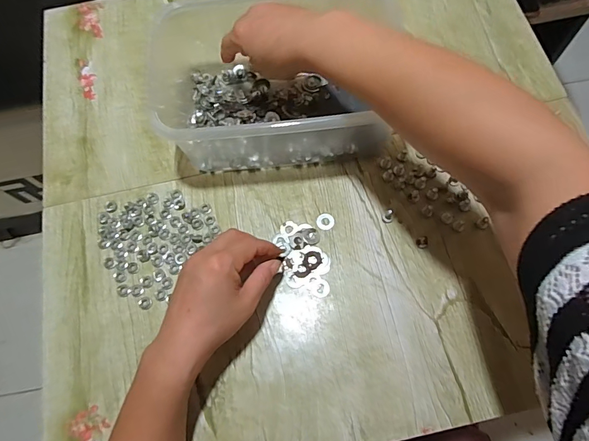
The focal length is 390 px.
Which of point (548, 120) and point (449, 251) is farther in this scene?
point (449, 251)

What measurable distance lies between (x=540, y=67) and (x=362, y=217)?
0.941 feet

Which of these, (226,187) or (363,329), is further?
(226,187)

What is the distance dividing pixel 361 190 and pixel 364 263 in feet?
0.268

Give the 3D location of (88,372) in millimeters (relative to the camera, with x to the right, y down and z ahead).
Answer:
(-193, 143, 358)

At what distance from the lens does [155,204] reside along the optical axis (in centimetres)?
42.3

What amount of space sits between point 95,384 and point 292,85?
0.376m

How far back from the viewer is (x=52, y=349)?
14.38 inches

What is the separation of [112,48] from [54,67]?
0.075 meters

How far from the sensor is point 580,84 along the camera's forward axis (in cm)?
127.9

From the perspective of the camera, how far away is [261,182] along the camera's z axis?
1.407ft

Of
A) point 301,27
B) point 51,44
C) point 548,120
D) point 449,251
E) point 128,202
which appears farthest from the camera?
point 51,44

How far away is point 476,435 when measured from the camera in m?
0.466

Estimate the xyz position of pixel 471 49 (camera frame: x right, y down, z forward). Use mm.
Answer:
(214, -205, 480)

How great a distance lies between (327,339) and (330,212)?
13.2 cm

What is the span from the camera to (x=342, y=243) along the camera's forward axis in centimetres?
39.7

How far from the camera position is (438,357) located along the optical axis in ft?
1.145

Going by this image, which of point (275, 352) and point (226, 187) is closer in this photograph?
point (275, 352)

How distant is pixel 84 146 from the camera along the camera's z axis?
1.512ft

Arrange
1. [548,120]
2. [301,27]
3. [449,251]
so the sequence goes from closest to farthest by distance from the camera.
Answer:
[548,120]
[301,27]
[449,251]

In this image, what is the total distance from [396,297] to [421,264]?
0.043 metres

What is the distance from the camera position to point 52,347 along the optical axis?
0.366 m

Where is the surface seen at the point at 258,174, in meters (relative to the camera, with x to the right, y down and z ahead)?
(-0.039, -0.050, 0.434)
